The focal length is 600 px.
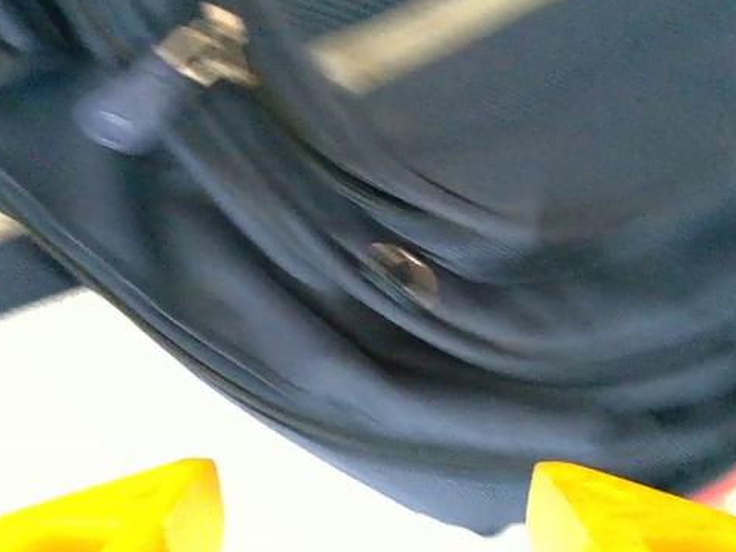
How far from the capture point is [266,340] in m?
0.153

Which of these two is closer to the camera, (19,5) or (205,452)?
(19,5)

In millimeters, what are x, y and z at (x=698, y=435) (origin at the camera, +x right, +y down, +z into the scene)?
(87, 42, 155)

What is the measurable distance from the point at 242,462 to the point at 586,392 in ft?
0.374

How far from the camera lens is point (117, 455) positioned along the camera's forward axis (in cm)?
18.6

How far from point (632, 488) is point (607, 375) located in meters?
0.076

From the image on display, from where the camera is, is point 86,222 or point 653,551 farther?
point 86,222

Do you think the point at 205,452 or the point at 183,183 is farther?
the point at 205,452

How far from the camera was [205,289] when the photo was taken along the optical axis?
0.507ft

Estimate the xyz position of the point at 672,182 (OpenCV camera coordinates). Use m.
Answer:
(0.076, -0.023, 0.151)

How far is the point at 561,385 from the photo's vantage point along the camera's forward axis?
0.490 feet

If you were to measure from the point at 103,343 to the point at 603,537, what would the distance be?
16.7 cm

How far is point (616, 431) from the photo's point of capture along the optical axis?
0.480 feet

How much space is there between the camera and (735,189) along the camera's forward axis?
0.516 feet

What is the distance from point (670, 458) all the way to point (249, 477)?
0.129 metres

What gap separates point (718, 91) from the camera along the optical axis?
0.160 meters

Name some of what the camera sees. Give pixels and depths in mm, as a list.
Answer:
- small round stud (395,265): 147 mm

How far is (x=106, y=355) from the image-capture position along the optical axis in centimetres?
19.0
